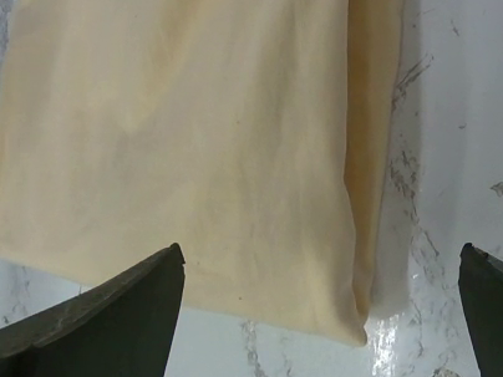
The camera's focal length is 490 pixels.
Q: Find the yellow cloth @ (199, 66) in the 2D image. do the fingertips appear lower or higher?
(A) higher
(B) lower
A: (B)
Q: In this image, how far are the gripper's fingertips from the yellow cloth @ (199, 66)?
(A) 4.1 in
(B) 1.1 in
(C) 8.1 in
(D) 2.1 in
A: (A)
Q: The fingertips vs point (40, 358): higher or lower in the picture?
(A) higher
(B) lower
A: (A)
